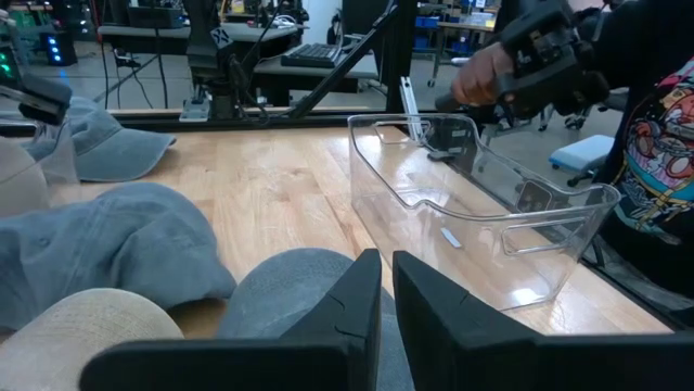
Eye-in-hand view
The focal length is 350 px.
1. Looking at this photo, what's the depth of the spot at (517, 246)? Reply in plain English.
The spot at (517, 246) appears at a camera distance of 29.6 cm.
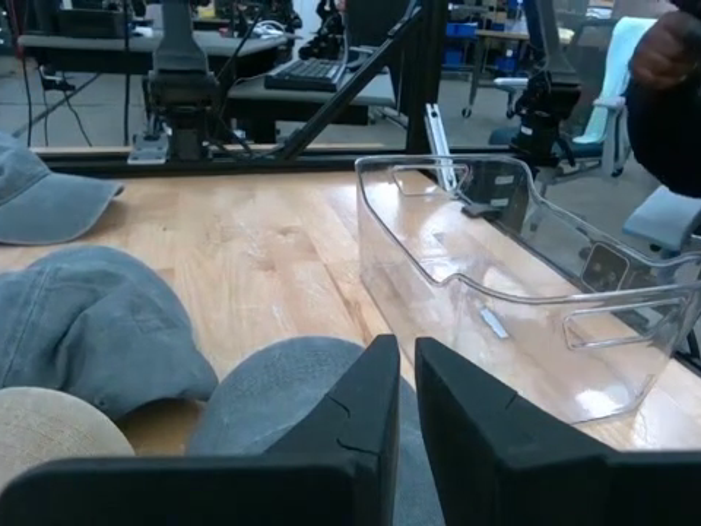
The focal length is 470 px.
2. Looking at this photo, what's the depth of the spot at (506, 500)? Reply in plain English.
The spot at (506, 500) appears at a camera distance of 5.6 cm.
